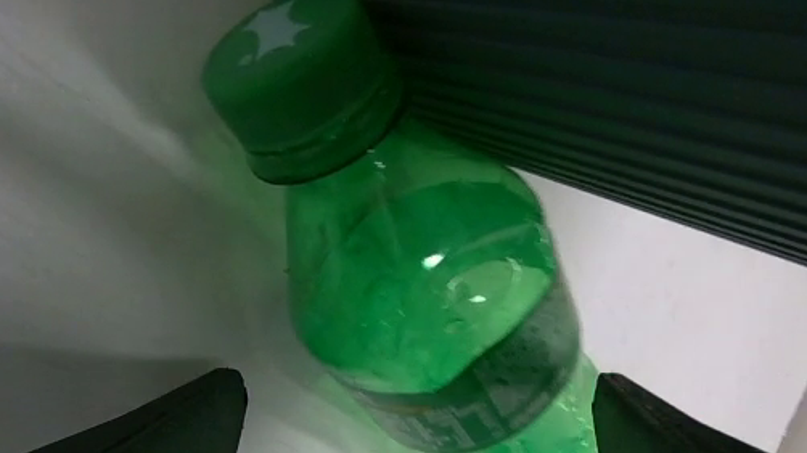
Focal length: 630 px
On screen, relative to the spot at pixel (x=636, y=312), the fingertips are lower.
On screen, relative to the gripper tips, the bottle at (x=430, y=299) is higher.
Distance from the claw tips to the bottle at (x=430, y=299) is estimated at 1.5 inches.
